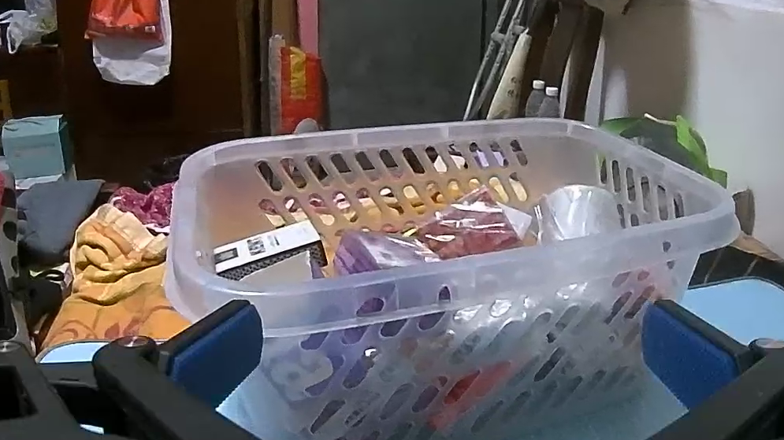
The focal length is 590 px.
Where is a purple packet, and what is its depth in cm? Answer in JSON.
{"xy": [373, 252], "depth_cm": 25.8}
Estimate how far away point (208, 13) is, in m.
2.064
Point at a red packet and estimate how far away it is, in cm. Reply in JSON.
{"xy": [475, 228], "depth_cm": 31.3}
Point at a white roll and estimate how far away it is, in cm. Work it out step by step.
Pixel: (577, 212)
Opposite edges: (537, 218), (616, 204)
Span in pixels = √((616 - 537)² + (218 - 204)²) = 80 px
Physical span ≈ 4.5 cm
Distance = focal length × physical span / span in pixels = 590 × 4.5 / 80 = 33.2 cm
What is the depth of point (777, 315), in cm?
41.1
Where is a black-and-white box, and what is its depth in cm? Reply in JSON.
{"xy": [262, 248], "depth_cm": 28.2}
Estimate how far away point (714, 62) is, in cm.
109.8
